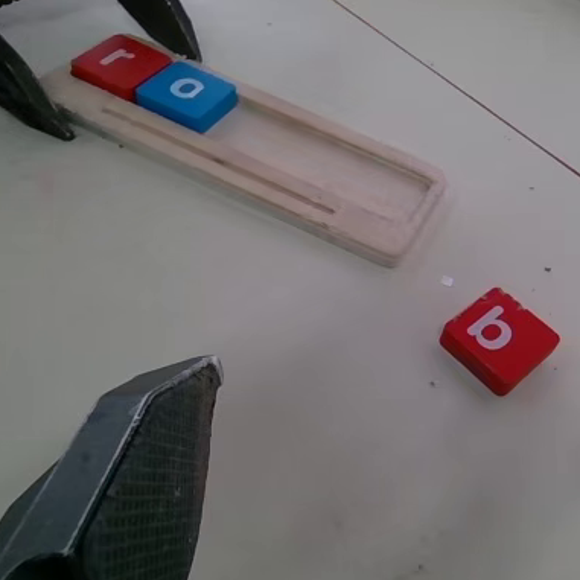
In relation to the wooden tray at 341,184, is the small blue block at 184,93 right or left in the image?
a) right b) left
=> b)
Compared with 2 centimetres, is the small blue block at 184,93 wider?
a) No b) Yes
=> b)
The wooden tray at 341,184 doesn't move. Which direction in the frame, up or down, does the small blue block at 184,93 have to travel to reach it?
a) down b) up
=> a)
